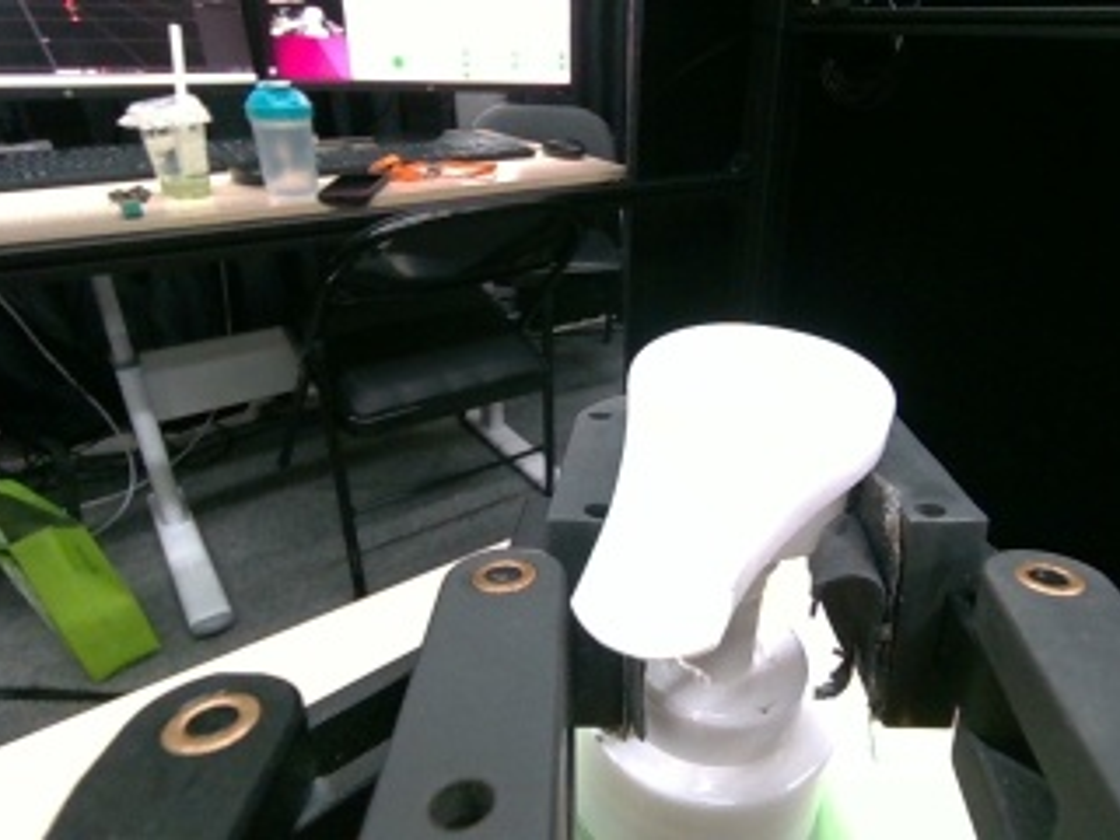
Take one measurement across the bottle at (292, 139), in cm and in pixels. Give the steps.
Real span ≈ 7.9 cm
Edges: (258, 144), (313, 136)
Apparent span = √((313 − 258)² + (144 − 136)²) = 56 px
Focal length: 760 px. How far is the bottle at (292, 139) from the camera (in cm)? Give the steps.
Depth = focal length × real span ÷ apparent span = 760 × 7.9 ÷ 56 = 107.2 cm
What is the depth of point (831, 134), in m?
1.410
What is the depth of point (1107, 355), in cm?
114.0
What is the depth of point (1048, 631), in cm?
6.5
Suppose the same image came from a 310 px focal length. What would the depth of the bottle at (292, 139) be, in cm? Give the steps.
Depth = focal length × real span ÷ apparent span = 310 × 7.9 ÷ 56 = 43.7 cm
